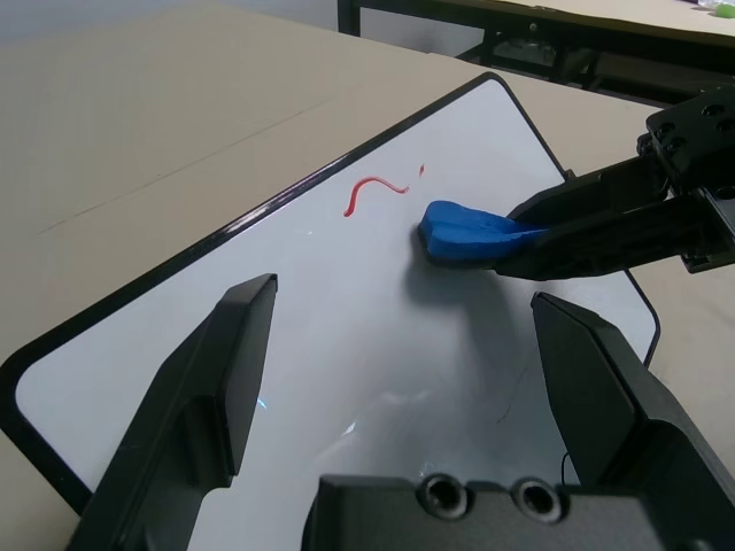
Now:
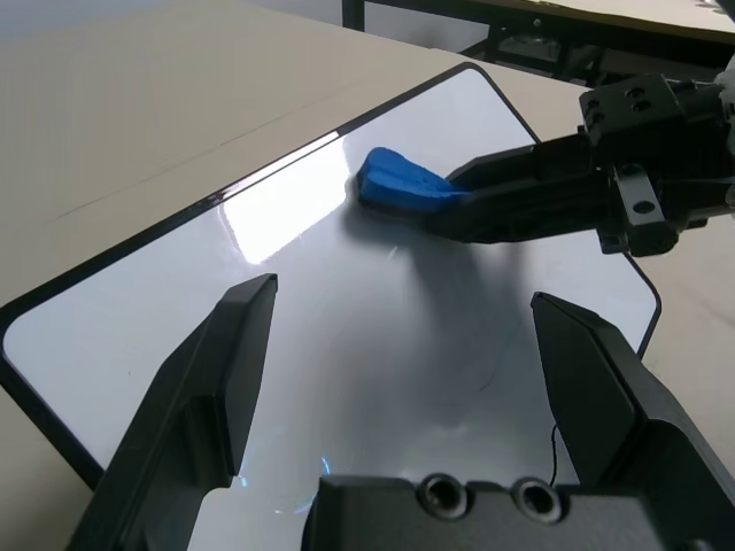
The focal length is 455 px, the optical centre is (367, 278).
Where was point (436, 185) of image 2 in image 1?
moved
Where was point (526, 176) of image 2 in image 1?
moved
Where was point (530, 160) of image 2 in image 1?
moved
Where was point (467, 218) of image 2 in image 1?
moved
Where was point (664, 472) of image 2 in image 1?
on the gripper
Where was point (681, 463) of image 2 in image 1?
on the gripper
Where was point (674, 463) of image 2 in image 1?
on the gripper
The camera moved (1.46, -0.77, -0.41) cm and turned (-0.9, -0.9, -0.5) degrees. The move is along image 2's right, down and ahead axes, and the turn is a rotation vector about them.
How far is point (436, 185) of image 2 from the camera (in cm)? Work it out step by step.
Same point in image 1: it moved, so can't triangulate
Depth ≈ 22.9 cm
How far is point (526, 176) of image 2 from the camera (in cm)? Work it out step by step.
Same point in image 1: it moved, so can't triangulate
Depth ≈ 21.0 cm
